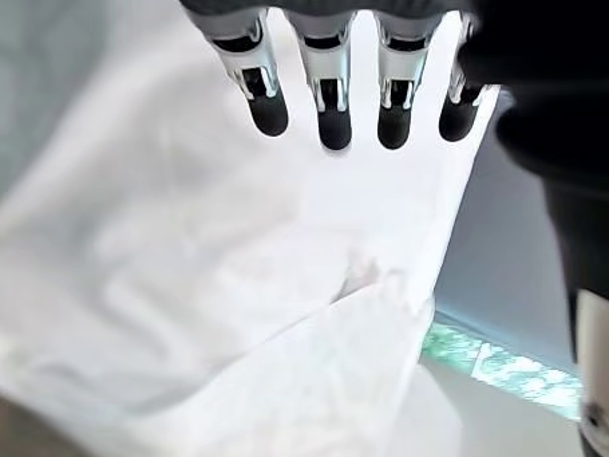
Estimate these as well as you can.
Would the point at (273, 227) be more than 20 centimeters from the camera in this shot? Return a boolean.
True
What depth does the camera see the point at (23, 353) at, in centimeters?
25.4 centimeters
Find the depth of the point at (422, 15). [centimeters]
7.6 centimeters
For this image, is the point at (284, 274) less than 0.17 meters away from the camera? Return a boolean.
False
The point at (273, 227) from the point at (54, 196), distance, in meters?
0.129 meters
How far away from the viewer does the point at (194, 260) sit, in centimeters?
27.5 centimeters
